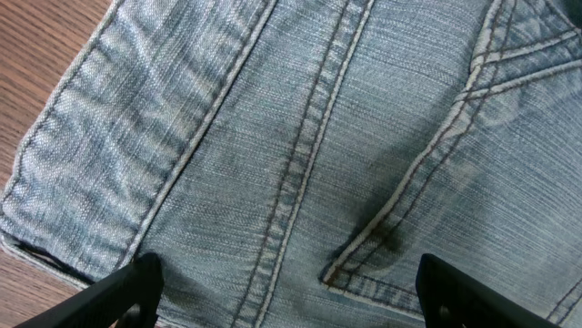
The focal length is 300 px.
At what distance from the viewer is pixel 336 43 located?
11.9 centimetres

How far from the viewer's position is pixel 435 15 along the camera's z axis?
118 mm

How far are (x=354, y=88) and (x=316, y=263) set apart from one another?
7.7 cm

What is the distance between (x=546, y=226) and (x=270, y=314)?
5.40 inches

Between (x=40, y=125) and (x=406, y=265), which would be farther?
(x=406, y=265)

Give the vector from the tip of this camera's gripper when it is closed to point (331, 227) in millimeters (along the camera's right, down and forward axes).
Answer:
(18, -6, 35)

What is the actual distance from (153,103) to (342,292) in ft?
0.375

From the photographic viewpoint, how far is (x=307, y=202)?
127 millimetres

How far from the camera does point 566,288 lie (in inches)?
5.76

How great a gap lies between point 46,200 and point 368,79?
13.8 centimetres

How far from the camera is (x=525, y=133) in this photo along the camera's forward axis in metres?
0.132

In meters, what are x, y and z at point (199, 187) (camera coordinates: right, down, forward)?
(-0.038, 0.009, 0.122)

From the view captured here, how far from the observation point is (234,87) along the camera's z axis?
0.117m

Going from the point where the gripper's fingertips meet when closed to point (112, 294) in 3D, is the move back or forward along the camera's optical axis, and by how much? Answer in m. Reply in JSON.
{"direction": "back", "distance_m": 0.026}

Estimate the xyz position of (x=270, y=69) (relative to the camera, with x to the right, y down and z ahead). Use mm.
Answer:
(-8, -38, 117)

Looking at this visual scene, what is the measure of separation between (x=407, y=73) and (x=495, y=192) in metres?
0.069

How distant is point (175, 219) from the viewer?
12.2 cm

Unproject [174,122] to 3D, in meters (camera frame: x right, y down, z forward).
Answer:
(-0.046, -0.017, 0.116)

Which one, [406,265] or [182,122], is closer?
[182,122]

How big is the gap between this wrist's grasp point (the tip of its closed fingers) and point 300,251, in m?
0.035

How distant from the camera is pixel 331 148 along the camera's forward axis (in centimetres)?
12.5

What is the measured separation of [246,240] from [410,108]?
3.49 inches

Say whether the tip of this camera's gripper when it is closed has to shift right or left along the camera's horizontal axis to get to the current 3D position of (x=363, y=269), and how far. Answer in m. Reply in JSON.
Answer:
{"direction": "right", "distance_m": 0.034}

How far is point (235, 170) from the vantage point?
12.2cm
